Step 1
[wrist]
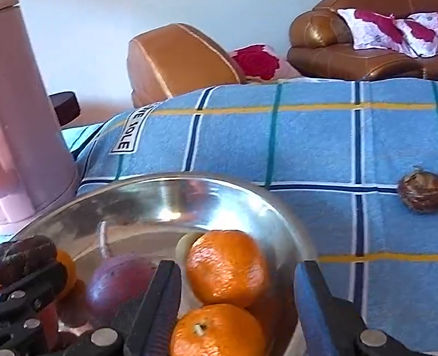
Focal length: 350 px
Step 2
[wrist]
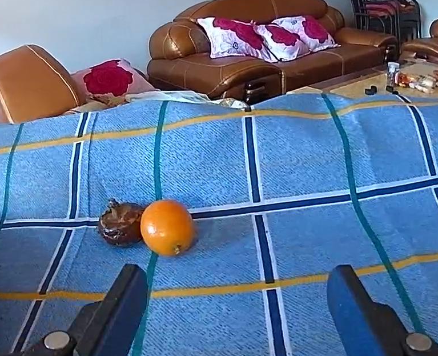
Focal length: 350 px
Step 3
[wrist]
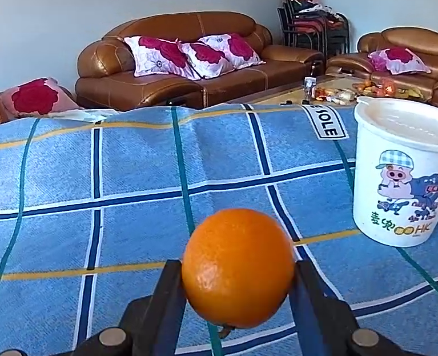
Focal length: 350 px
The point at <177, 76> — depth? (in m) 2.24 meters.
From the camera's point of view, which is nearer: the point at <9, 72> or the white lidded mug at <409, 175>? The white lidded mug at <409, 175>.
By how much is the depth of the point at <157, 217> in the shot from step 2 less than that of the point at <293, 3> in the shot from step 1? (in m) 2.19 meters.
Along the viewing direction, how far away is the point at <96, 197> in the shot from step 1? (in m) 0.28 meters.
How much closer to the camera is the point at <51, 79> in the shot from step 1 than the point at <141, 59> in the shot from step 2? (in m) 0.43 meters.
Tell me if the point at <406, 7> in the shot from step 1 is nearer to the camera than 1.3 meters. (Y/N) N.
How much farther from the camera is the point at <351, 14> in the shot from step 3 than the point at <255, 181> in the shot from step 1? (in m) 3.36 meters.
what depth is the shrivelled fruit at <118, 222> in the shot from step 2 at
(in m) 0.25 meters.
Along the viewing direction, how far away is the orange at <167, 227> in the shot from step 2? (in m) 0.23 meters.
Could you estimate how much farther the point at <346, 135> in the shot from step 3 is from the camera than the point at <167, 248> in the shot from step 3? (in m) 0.09 meters.
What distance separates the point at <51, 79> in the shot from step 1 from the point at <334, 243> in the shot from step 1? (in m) 2.36 meters.
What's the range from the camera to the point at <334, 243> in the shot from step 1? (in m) 0.23 meters.
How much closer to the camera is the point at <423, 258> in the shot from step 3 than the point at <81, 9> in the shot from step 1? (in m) 1.77 meters.
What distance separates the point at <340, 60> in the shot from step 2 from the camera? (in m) 2.49 meters.
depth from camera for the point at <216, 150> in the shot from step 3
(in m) 0.33 meters.
